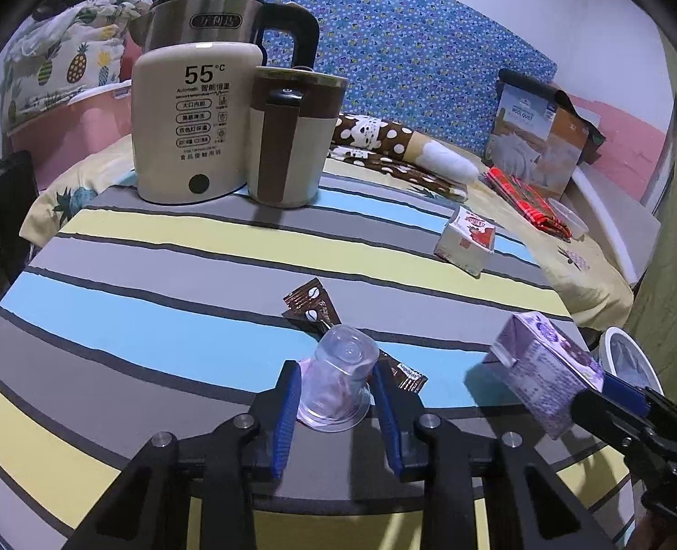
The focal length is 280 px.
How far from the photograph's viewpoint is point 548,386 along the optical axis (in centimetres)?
10.7

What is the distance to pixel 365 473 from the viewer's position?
0.105 metres

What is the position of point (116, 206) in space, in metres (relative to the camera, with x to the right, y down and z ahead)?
(-0.229, -0.076, 0.215)

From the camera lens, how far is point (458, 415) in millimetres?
136

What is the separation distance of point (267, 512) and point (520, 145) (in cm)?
143.6

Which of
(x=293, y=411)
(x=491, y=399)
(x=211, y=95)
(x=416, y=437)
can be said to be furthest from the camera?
(x=211, y=95)

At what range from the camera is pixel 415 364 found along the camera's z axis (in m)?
0.159

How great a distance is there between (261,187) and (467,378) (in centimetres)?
20.7

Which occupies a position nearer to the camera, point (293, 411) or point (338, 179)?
point (293, 411)

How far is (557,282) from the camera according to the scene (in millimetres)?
536

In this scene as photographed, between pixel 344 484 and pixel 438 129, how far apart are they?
1491 mm

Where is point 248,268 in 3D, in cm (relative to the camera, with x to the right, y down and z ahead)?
(-6.4, -0.5, 19.1)

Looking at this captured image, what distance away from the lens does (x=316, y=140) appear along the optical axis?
0.743 ft

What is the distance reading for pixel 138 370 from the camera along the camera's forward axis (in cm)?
11.3

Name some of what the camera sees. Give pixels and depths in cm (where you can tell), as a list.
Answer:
- clear plastic cup (338, 377)
- steel kettle (214, 21)
- brown-and-cream mug (291, 136): 18.4 cm
- striped tablecloth (160, 341): 13.1 cm
- red-and-white carton (466, 241): 24.1 cm

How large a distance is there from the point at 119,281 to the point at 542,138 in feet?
4.472

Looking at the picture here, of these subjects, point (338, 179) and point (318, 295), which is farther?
point (338, 179)

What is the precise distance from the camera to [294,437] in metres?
0.112
